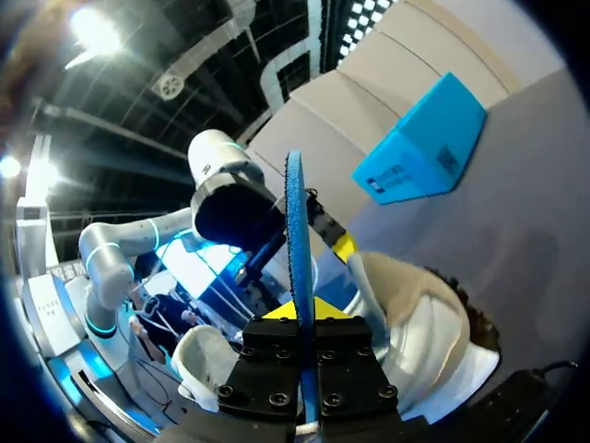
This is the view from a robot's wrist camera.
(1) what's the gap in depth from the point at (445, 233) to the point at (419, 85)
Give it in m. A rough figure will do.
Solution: 1.2m
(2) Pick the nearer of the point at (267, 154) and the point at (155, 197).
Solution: The point at (267, 154)
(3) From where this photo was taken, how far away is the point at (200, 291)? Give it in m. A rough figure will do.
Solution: 1.5m
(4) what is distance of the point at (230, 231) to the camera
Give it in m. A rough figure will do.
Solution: 0.2m
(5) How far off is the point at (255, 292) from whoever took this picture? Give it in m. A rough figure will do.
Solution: 0.2m
